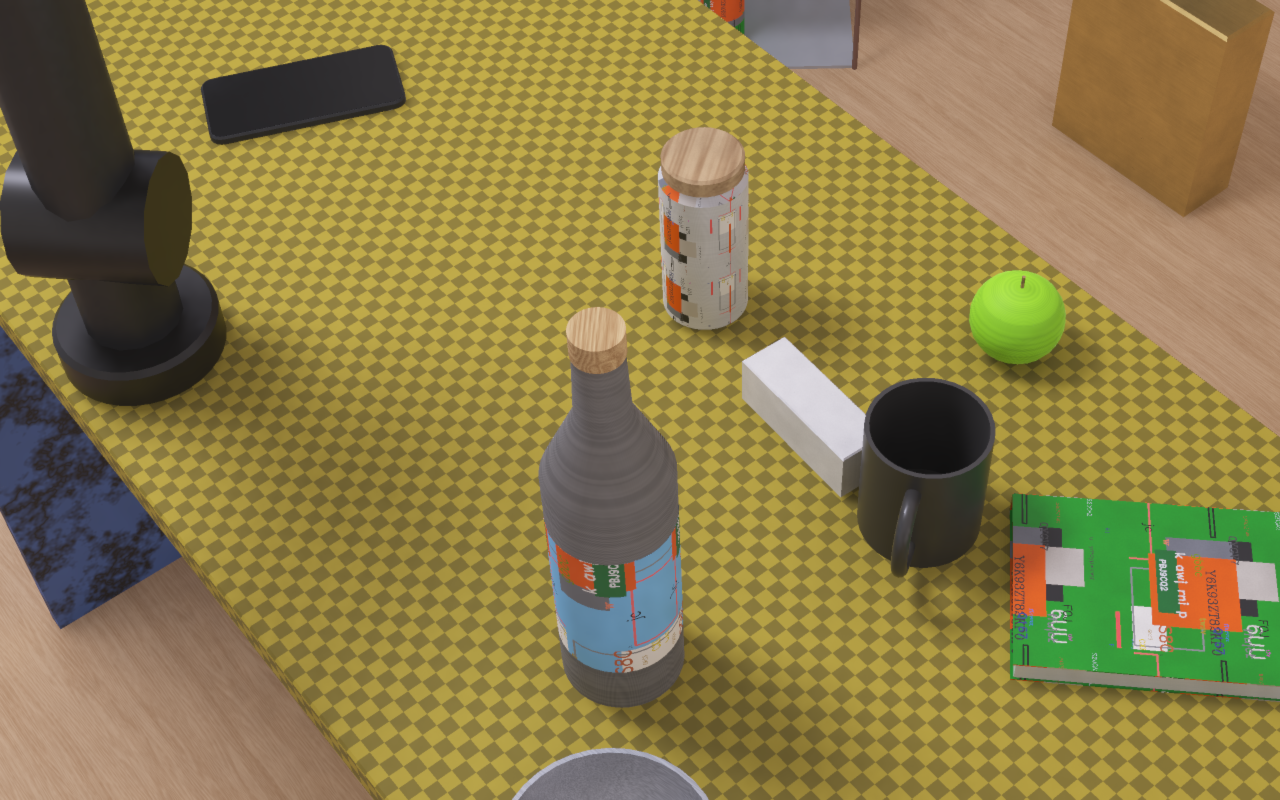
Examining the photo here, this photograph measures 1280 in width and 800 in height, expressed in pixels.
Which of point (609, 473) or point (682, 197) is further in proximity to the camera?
point (682, 197)

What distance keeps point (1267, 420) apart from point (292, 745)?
4.117 feet

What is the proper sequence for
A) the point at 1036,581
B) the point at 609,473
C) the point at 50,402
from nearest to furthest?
the point at 609,473 < the point at 1036,581 < the point at 50,402

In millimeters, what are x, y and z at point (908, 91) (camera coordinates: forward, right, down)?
(2825, 395, -454)

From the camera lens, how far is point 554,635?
120.2 cm

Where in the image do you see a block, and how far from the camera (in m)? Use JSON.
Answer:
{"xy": [806, 412], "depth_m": 1.258}

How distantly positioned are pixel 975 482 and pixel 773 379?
0.169m

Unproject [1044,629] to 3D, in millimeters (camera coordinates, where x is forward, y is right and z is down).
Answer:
(1170, 247, 140)

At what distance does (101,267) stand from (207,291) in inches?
4.75

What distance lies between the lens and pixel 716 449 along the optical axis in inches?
50.88

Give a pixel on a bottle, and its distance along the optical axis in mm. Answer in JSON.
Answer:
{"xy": [612, 528], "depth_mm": 1026}

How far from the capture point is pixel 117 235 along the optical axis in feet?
4.027

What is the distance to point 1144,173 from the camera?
2.650m

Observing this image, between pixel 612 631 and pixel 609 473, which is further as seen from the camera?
pixel 612 631

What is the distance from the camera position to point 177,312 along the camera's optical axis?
1336 millimetres

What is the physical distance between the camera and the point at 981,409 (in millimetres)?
1189

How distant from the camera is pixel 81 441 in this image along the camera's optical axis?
2.104 m

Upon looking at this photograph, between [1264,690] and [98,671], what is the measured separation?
148.3cm

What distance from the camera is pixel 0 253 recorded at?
1440mm
